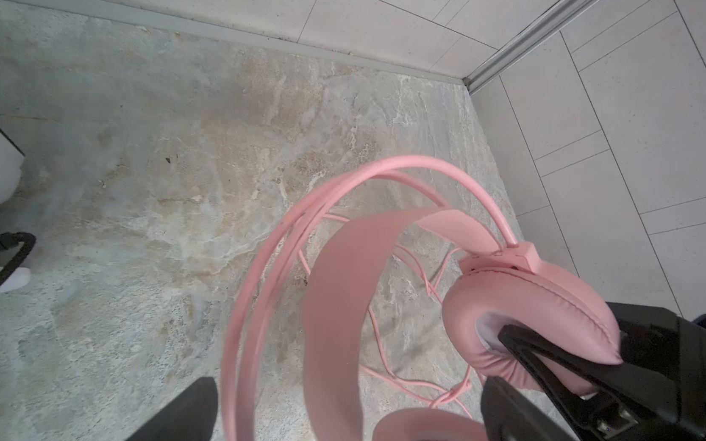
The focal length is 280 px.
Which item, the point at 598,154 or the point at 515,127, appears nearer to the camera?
the point at 598,154

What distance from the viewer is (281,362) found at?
26.3 cm

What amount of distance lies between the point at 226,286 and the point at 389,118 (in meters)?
0.338

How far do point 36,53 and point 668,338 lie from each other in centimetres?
47.8

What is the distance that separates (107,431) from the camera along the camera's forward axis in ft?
0.614

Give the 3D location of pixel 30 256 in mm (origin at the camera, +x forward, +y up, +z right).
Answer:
(191, -23, -221)

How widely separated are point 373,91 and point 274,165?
8.88 inches

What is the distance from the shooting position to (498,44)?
0.609 meters

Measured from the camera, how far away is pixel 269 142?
1.058 ft

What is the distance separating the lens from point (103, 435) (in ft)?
0.608

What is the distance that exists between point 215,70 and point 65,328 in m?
0.255

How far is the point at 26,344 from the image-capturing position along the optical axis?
0.178 m

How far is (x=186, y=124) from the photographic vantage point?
27.6 centimetres

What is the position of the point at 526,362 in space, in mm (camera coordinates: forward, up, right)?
(178, -84, 109)

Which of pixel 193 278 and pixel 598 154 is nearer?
pixel 193 278

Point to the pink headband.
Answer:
(339,309)

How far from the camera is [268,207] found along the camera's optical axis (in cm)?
30.0

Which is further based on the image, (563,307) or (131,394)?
(131,394)
